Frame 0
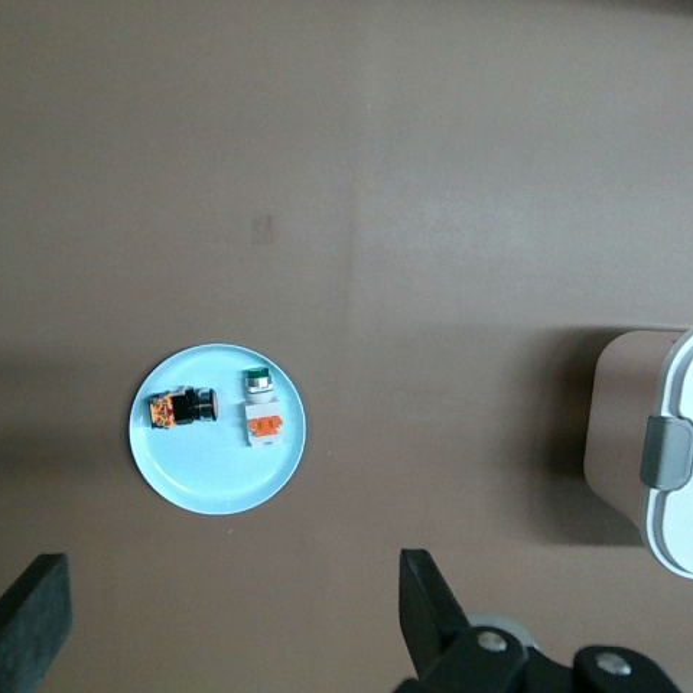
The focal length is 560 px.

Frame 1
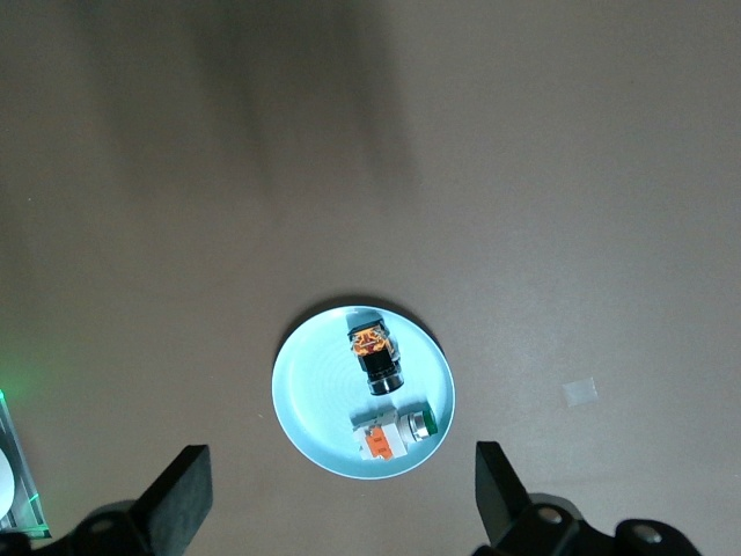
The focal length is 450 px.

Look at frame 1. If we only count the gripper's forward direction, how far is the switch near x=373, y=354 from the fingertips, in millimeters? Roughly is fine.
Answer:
257 mm.
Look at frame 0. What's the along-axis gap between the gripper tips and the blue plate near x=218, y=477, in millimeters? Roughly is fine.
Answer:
433 mm.
